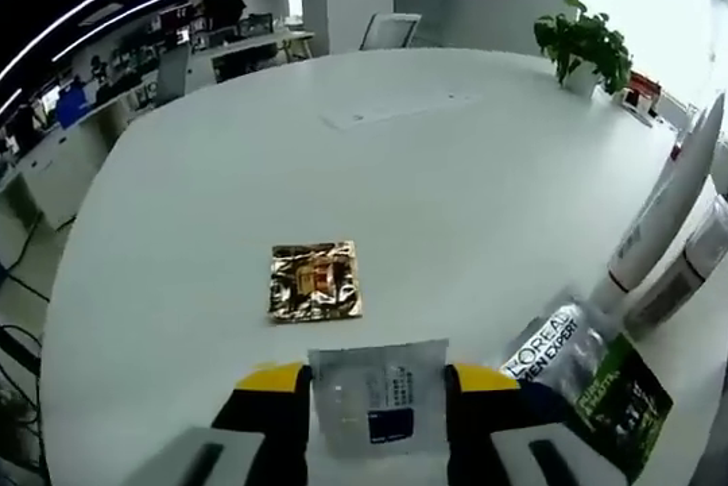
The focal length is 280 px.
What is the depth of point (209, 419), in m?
0.126
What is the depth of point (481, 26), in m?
2.028
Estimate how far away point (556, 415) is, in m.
0.116
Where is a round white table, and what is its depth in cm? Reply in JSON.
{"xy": [444, 172], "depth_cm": 28.8}
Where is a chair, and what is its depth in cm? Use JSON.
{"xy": [390, 30], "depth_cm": 94.6}
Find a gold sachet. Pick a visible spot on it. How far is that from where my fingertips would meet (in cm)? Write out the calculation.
Where the fingertips would meet: at (362, 346), depth: about 12.4 cm
Gold sachet: at (316, 281), depth: about 19.6 cm
Forward = object depth - fingertip depth = 19.6 - 12.4 = 7.2 cm
Right of the fingertips: about -3.4 cm
Down from the fingertips: about -1.9 cm
Total distance = sqrt(forward^2 + right^2 + down^2) = sqrt(7.2^2 + (-3.4)^2 + (-1.9)^2) = 8.2 cm
